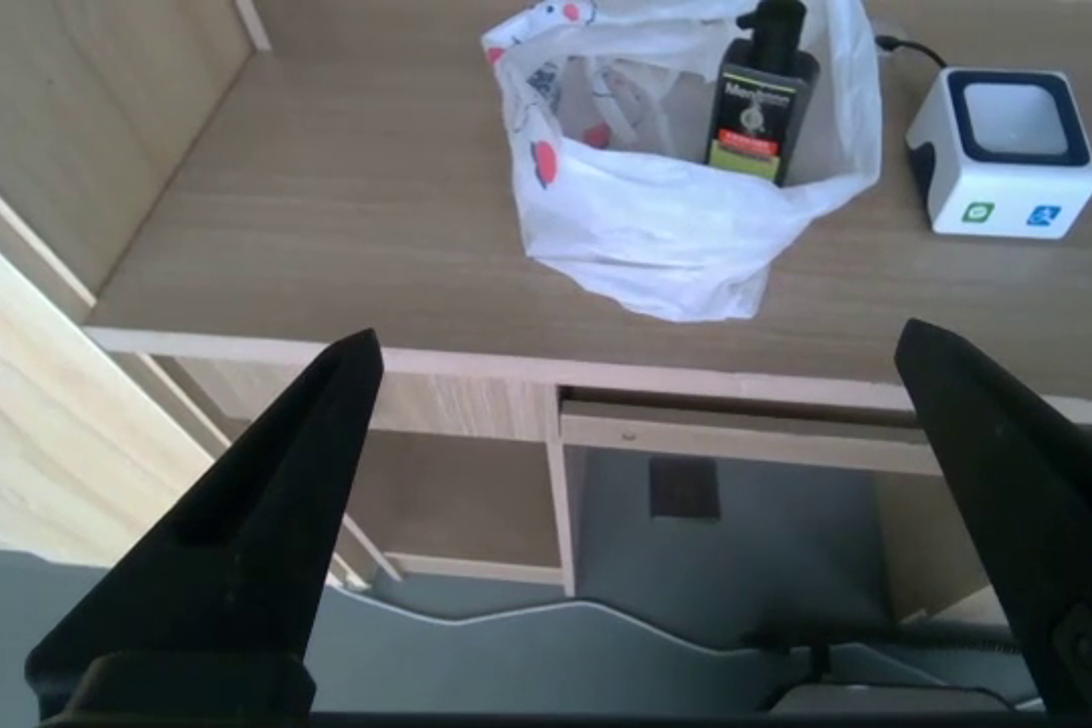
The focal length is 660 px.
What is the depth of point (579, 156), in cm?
38.8
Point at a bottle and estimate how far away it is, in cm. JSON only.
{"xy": [769, 69], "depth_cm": 42.9}
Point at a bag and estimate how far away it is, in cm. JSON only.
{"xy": [662, 229], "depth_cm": 39.7}
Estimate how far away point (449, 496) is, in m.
0.98
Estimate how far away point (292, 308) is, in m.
0.45
